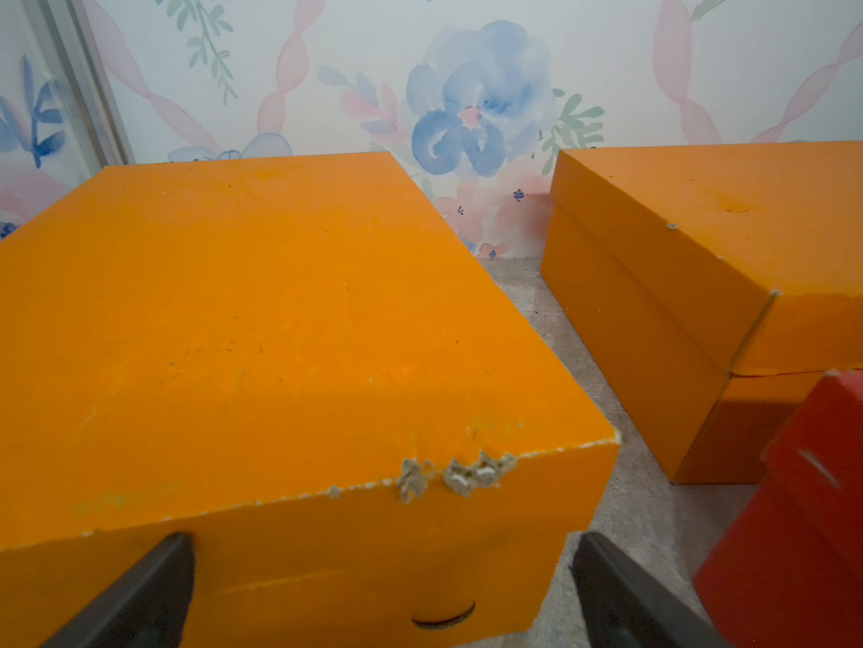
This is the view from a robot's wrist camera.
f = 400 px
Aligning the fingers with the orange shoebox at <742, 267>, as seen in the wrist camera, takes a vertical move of one inch up.
